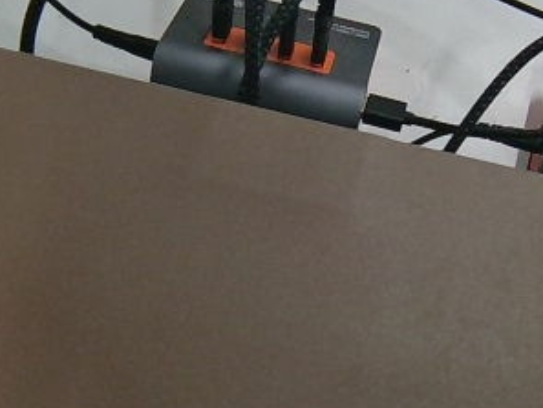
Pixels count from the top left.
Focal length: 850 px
- point (414, 383) depth: 242 mm
- point (6, 319) depth estimate: 249 mm
- closer to camera (point (77, 383) vs point (489, 8)): point (77, 383)
- point (518, 279) / point (77, 383) distance: 135 mm
- depth to point (476, 310): 252 mm
- Distance (point (476, 310), point (6, 319)): 138 mm
- point (359, 328) depth from viewpoint: 249 mm
- estimated depth of point (518, 279): 257 mm
